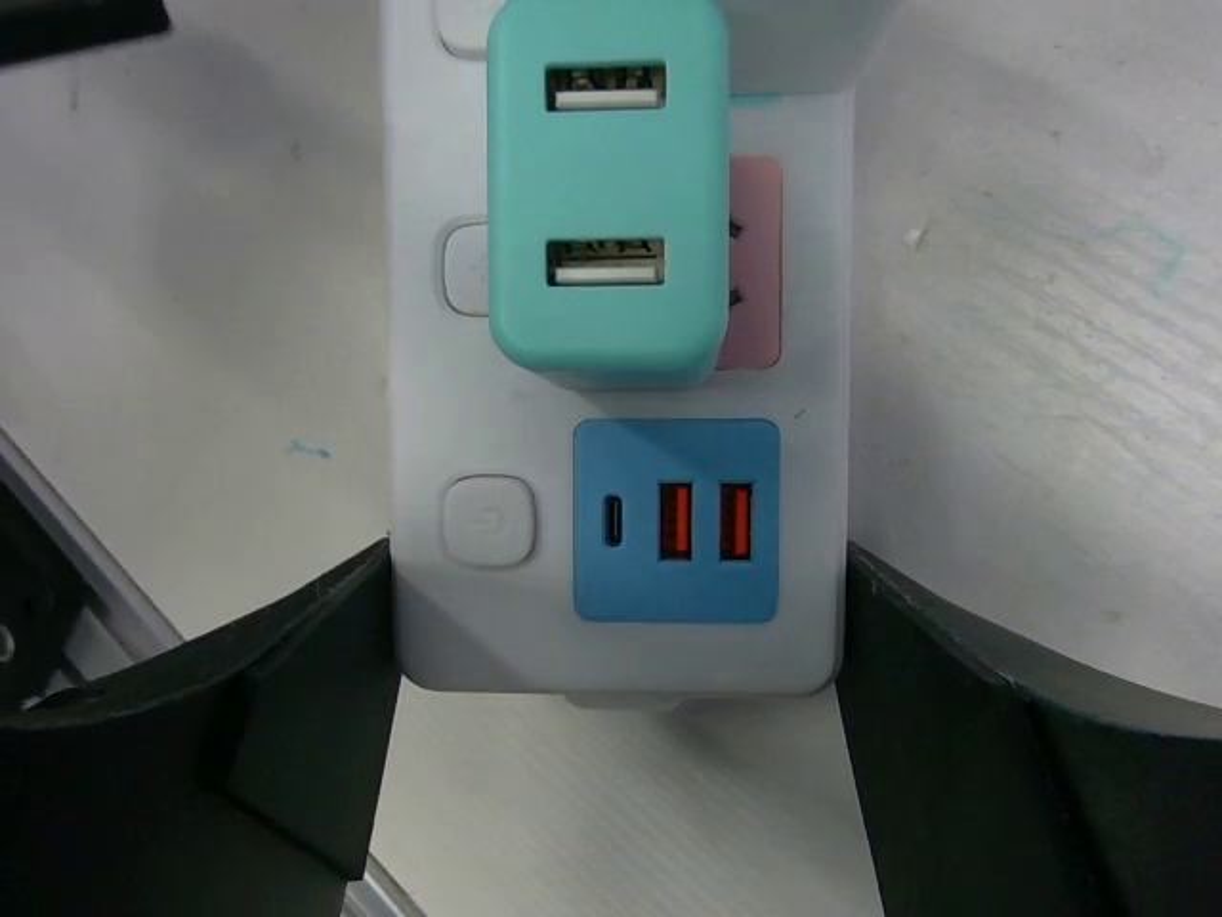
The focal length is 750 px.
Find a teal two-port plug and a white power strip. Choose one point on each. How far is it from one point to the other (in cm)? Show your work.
Teal two-port plug: at (608, 90), depth ≈ 8.8 cm
White power strip: at (482, 428), depth ≈ 12.2 cm
Offset in the image plane ≈ 4.4 cm
Depth offset = 12.2 − 8.8 = 3.4 cm
Distance = √(offset in the image plane² + depth offset²) = √(4.4² + 3.4²) = 5.6 cm
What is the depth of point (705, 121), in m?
0.086
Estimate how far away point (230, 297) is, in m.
0.215
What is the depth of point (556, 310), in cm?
8.8
